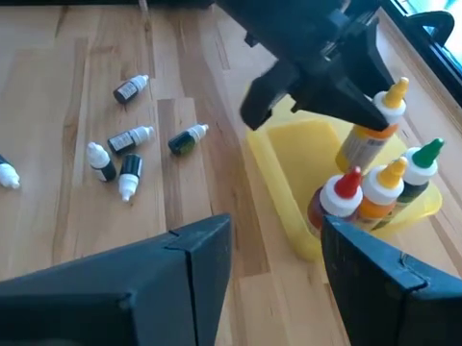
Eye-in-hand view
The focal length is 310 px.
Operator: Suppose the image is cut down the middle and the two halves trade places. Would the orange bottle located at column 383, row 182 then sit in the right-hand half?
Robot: No.
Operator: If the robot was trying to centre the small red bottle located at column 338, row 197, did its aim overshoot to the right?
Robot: No.
